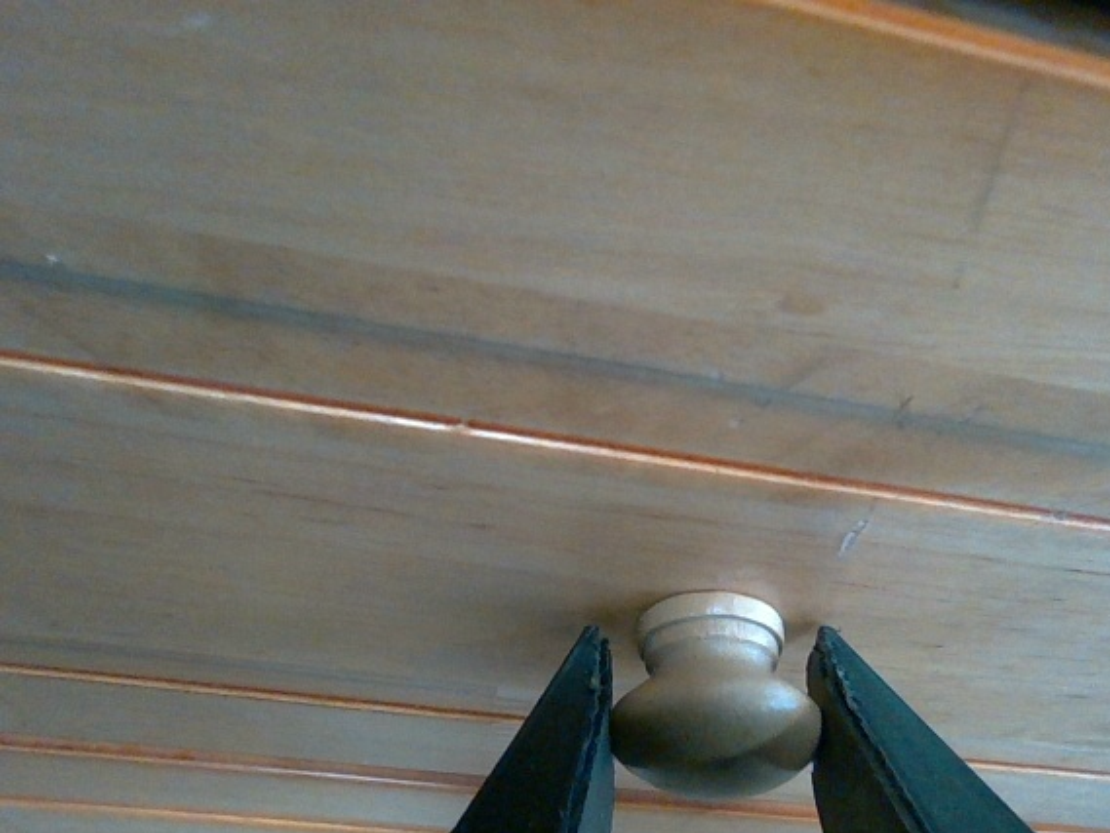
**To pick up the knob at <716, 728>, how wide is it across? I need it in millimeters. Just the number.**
21

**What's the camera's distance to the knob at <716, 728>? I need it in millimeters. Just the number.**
83

